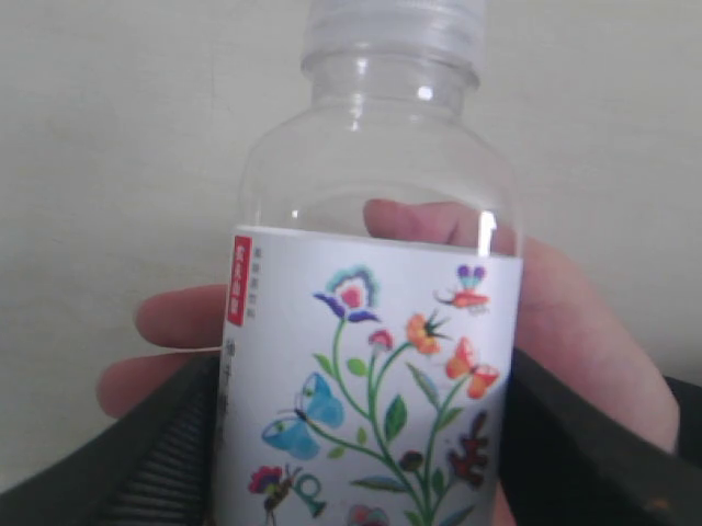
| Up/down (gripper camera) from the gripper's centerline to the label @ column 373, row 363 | up |
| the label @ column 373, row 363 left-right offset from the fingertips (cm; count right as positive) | 0.2 |
